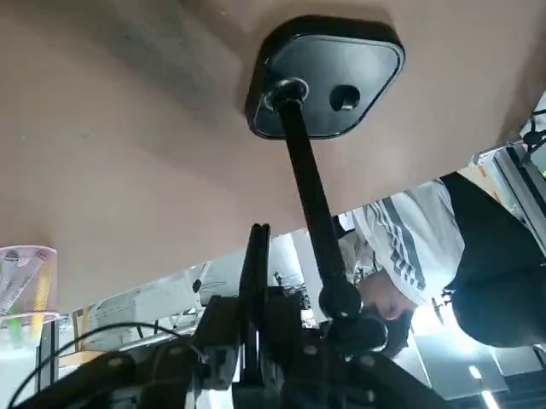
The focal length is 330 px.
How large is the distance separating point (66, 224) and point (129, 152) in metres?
0.180

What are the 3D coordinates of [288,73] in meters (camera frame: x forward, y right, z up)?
(0.254, 0.010, 0.104)

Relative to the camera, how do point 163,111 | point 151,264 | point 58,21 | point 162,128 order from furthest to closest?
1. point 151,264
2. point 162,128
3. point 163,111
4. point 58,21

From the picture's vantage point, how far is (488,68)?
337 millimetres

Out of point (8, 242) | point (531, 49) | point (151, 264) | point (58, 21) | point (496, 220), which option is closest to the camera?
point (58, 21)

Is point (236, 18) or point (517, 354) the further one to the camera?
point (517, 354)

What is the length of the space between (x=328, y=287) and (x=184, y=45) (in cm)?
19.1

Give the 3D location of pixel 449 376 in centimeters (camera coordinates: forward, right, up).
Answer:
(549.3, 291.4, -283.1)

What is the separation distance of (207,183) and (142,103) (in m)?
0.162

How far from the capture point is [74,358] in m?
2.285

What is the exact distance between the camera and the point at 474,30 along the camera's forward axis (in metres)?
0.282

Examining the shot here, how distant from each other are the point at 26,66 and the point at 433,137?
1.474 feet

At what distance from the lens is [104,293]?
775 millimetres

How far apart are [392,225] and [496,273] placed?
286 millimetres

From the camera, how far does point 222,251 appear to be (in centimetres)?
70.4

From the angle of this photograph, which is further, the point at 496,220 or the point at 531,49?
the point at 496,220

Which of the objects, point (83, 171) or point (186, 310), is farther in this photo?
point (186, 310)

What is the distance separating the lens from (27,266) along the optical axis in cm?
44.5

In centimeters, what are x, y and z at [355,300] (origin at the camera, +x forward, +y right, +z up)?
(21.0, 5.1, -5.9)

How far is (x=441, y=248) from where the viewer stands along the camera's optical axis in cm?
81.6

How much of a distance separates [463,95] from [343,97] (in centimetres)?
17.8

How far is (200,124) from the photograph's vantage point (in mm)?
308

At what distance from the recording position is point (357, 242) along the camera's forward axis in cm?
115.6
